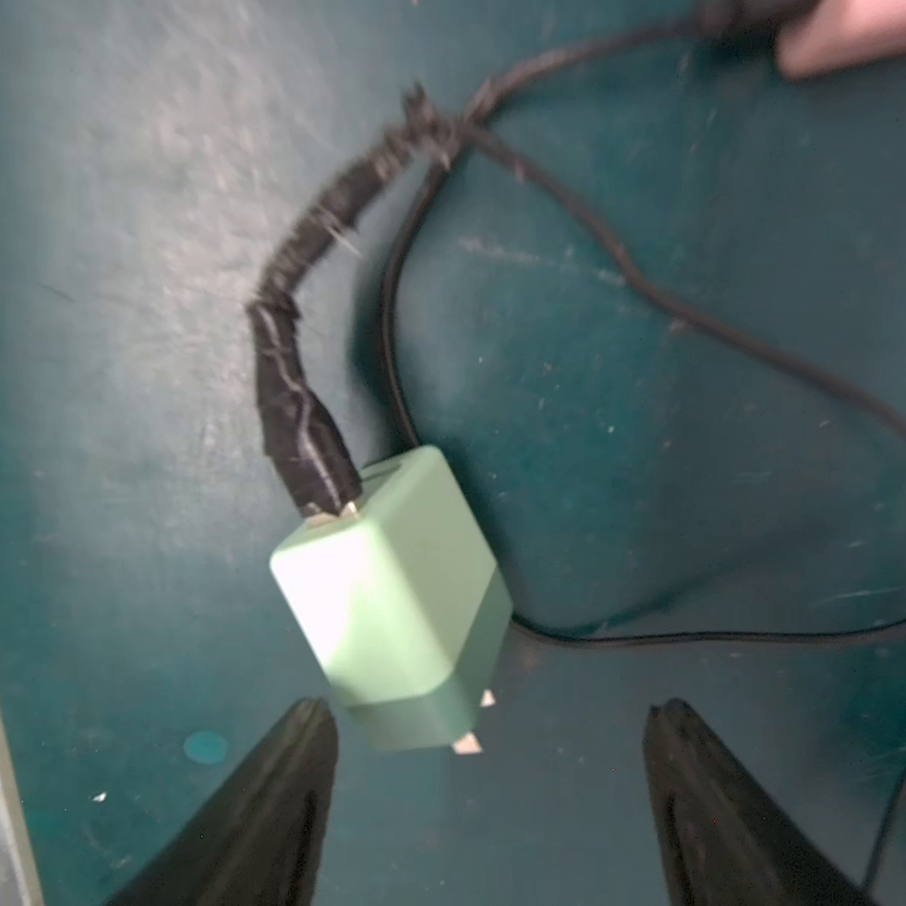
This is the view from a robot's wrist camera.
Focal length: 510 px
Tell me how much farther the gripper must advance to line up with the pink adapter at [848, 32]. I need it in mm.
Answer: About 53 mm.
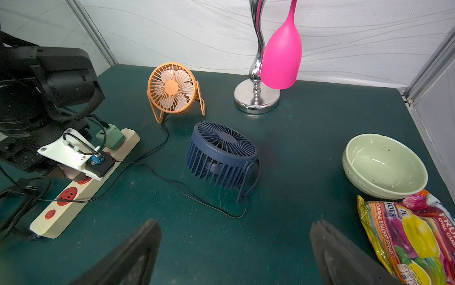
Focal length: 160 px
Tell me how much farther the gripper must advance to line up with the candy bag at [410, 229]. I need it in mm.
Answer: About 84 mm.
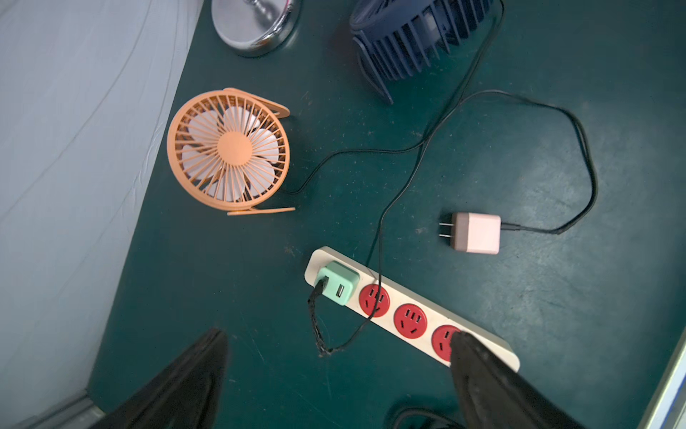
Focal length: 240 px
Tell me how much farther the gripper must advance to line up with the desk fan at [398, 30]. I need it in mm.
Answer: About 190 mm.
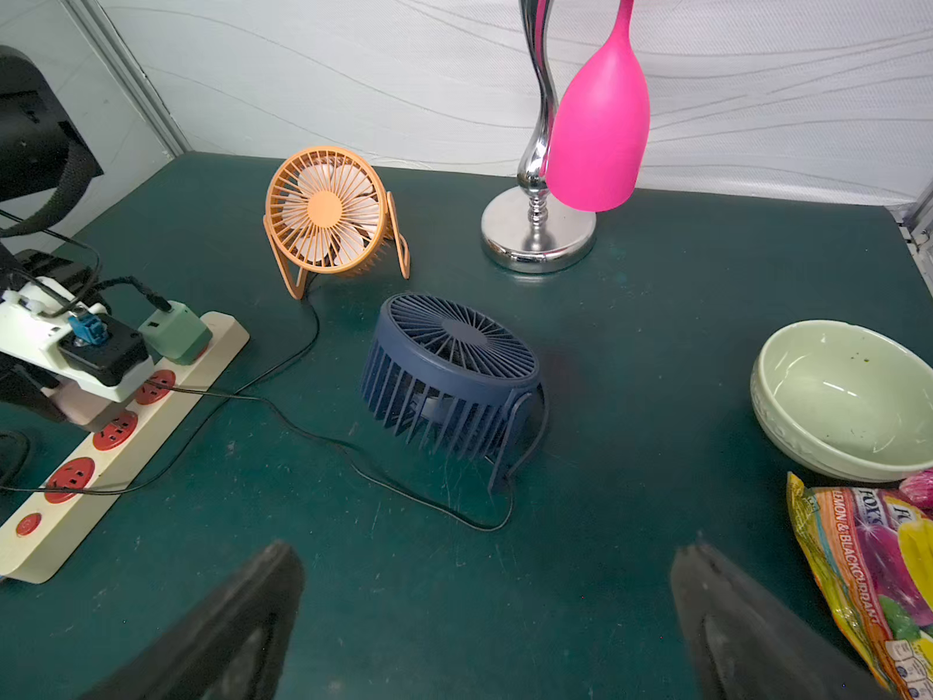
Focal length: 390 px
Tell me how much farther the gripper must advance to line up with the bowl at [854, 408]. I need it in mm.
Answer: About 199 mm.
